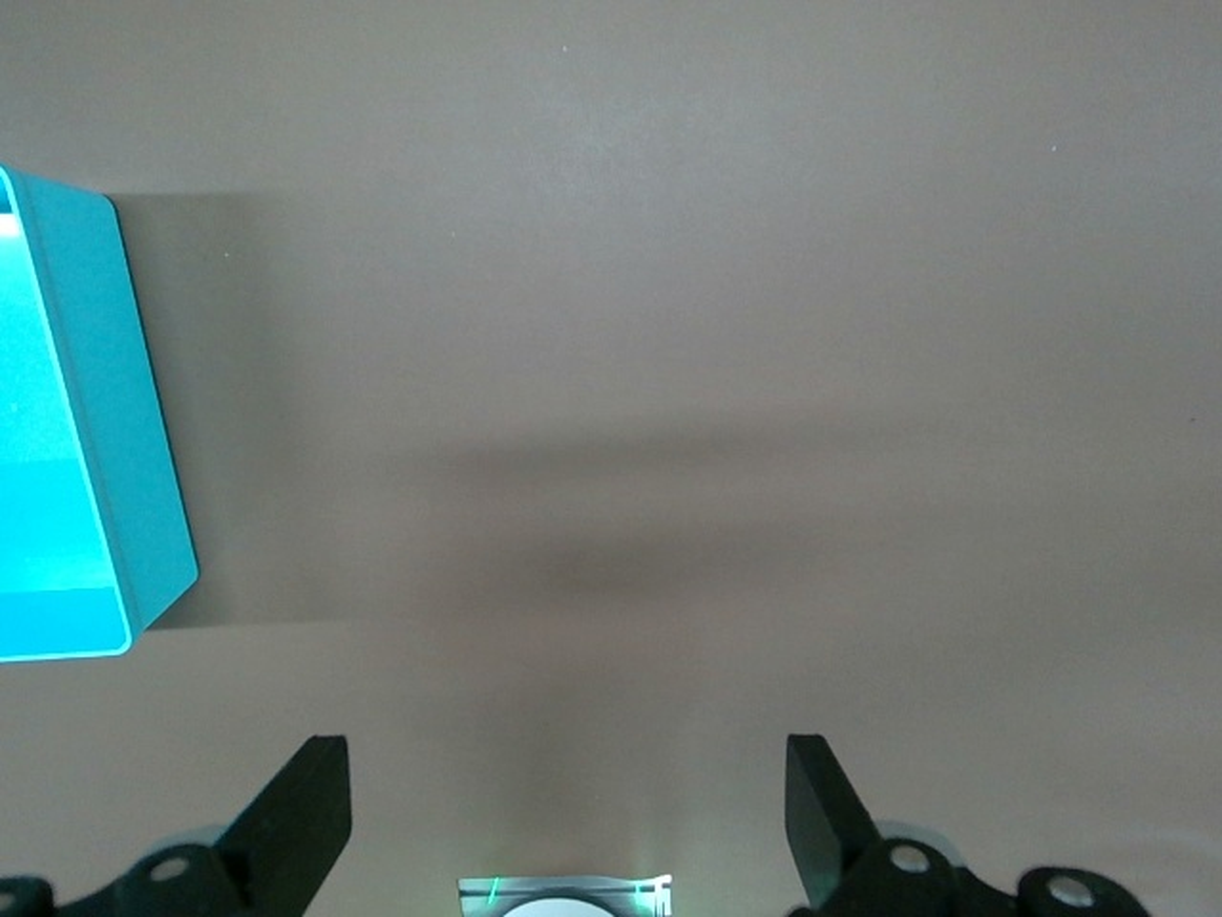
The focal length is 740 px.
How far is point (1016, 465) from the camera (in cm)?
56.9
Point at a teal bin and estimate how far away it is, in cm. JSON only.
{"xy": [65, 476], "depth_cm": 57.5}
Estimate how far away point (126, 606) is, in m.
0.500
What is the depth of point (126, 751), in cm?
65.0
